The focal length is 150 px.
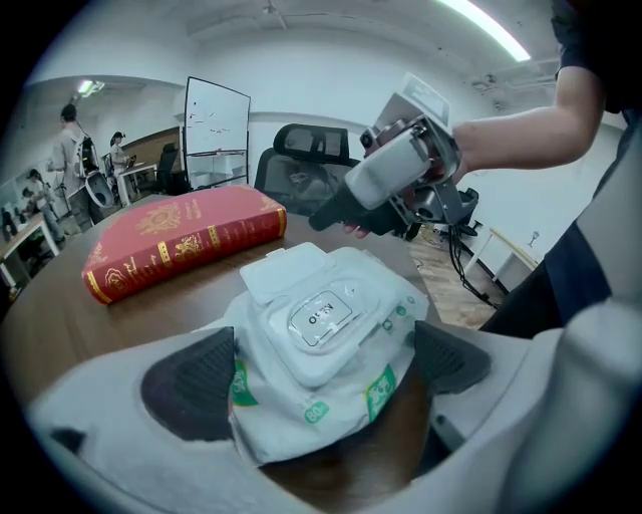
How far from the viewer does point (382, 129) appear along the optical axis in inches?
5.58

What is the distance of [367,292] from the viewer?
0.124 meters

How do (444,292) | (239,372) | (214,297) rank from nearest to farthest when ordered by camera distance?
1. (239,372)
2. (214,297)
3. (444,292)

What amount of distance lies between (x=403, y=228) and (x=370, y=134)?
128 millimetres

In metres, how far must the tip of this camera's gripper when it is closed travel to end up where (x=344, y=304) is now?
0.016

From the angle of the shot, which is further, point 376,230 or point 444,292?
point 444,292

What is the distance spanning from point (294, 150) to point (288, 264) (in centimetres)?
69.7

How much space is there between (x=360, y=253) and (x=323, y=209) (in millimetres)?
70

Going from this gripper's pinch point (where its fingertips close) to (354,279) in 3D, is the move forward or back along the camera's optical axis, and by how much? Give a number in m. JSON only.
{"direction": "forward", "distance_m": 0.027}

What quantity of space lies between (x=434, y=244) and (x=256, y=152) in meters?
3.592

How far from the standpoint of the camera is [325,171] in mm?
630

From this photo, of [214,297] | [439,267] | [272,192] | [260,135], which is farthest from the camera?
[260,135]

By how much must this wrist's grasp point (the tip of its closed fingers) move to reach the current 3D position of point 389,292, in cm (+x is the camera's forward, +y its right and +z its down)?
(1.4, 4.8, -2.0)

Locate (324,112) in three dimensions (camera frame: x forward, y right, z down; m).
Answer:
(1.877, -0.022, -2.231)

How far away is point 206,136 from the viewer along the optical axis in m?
1.315

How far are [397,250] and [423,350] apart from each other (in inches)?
9.25

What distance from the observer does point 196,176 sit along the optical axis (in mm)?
2088

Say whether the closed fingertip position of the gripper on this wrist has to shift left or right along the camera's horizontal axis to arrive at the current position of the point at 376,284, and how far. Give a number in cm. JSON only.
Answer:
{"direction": "right", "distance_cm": 3.8}

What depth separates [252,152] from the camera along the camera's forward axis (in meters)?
2.310

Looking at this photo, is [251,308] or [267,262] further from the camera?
[267,262]

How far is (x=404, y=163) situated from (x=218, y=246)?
216 millimetres

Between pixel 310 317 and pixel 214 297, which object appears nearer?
pixel 310 317

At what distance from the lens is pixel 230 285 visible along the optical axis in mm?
151

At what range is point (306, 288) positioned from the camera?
12.6 cm

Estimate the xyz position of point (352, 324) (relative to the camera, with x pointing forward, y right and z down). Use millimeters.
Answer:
(99, 19, 49)

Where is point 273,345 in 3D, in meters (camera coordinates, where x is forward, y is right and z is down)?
(0.085, -0.033, 0.058)

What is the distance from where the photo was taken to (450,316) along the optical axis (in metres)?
1.094
